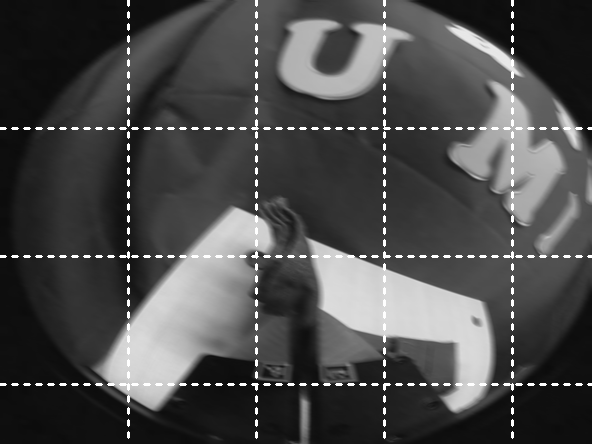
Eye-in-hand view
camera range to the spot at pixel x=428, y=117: 29.3 cm
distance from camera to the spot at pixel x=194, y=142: 50.3 cm
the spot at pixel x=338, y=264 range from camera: 56.1 cm
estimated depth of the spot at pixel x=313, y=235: 62.2 cm
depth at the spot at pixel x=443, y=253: 47.7 cm
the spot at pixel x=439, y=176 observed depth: 35.9 cm
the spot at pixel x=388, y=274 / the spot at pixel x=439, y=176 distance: 38.6 cm
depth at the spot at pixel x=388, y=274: 57.6 cm
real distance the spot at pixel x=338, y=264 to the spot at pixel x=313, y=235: 13.0 cm
